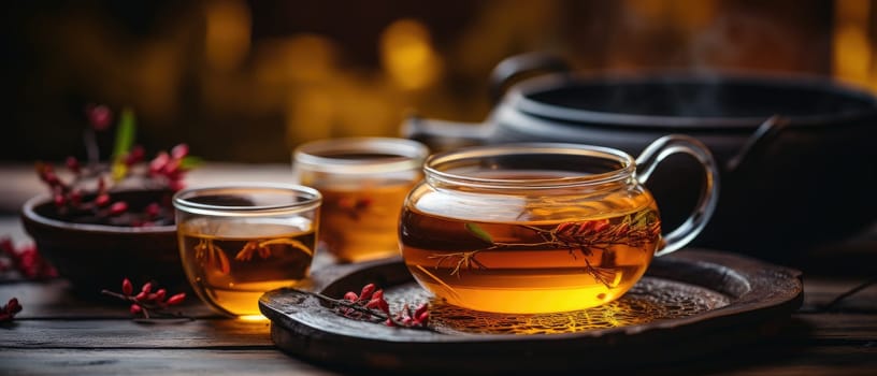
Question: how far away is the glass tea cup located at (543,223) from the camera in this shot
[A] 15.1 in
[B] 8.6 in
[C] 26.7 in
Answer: C

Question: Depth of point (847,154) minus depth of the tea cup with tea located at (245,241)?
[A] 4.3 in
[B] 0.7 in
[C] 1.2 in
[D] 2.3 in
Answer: A

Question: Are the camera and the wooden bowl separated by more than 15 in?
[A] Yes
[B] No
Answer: A

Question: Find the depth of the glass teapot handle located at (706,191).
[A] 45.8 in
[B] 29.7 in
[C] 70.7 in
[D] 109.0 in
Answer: B

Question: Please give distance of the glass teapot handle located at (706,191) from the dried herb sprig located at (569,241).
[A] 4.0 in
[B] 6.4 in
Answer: A

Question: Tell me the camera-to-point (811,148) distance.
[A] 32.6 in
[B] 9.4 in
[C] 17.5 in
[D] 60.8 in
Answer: A

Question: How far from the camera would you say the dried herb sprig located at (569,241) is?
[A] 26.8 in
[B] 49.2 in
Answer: A

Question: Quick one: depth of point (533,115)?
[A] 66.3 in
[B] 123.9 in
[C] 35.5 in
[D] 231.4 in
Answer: C

